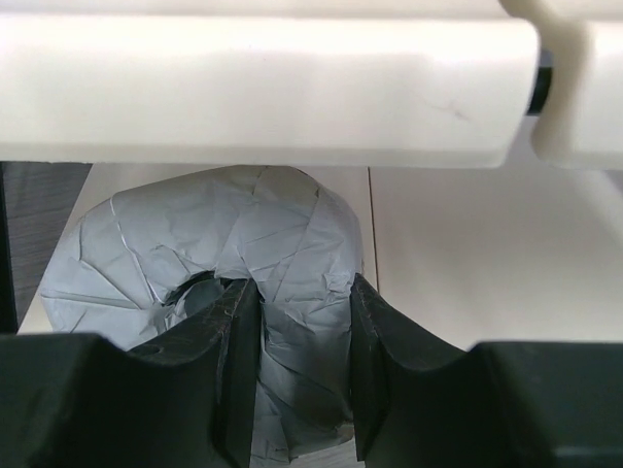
3D distance between the grey roll at column 136, row 258 and the shelf at column 466, row 258 (m)	0.23
the grey roll at column 136, row 258 depth estimate (m)	0.13
line length point column 119, row 273 to point column 186, row 213 (m)	0.03
